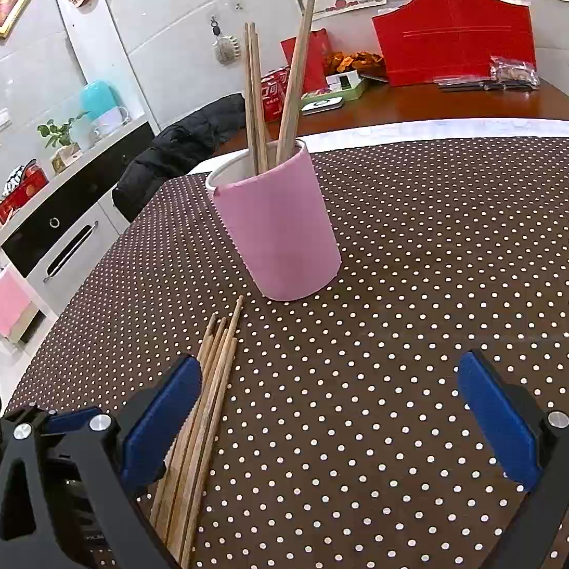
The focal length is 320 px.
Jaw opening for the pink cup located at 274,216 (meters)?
0.075 m
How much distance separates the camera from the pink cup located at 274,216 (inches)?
8.6 in
